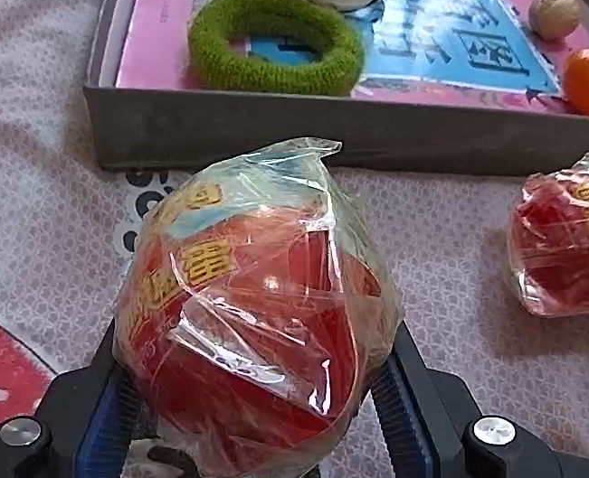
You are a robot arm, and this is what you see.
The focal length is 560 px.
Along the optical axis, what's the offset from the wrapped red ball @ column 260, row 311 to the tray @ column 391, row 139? Depth difference is 12.5 centimeters.
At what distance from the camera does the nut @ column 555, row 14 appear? Its depth is about 28.7 centimeters.
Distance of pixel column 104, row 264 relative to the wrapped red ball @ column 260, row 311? That's roughly 10.9 centimeters.
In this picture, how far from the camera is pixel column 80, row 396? Close to 8.7 centimeters.
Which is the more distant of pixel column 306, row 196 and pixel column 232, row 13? The farther one is pixel column 232, row 13.
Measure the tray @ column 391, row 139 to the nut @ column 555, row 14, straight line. Approximately 17.2 centimeters.
